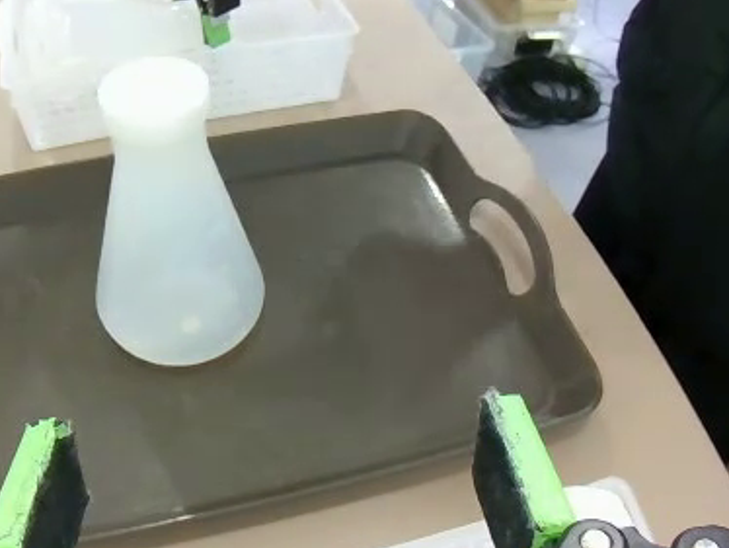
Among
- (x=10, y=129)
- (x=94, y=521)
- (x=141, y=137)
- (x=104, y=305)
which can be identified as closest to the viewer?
(x=141, y=137)

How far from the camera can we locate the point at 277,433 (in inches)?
15.38

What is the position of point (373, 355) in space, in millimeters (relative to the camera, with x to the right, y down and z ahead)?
(6, 50, 433)

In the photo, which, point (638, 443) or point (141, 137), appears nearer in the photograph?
point (141, 137)

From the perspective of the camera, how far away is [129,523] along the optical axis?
34.4cm

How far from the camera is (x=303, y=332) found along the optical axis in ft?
1.436

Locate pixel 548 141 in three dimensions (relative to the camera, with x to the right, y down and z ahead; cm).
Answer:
(56.8, -39.7, 208.3)

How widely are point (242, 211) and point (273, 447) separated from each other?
18.6cm

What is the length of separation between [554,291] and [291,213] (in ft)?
0.630

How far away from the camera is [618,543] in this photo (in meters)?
0.096

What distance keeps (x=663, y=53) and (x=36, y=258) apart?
18.84 inches

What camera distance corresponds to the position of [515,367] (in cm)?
43.9

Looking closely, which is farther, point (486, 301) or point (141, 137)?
point (486, 301)

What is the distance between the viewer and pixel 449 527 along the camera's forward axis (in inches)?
14.65

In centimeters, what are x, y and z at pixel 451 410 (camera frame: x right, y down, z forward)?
(5.3, 8.1, 41.3)

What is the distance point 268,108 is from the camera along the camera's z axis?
57.9 centimetres

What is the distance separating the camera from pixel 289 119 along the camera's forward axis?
575 millimetres

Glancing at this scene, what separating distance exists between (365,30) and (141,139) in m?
0.434

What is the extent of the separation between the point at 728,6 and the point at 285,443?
0.398 m

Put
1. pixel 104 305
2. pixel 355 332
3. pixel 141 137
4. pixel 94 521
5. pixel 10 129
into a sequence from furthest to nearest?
1. pixel 10 129
2. pixel 355 332
3. pixel 104 305
4. pixel 94 521
5. pixel 141 137

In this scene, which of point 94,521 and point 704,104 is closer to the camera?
point 94,521

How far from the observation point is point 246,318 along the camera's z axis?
1.344 feet

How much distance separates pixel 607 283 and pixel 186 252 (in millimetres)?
304
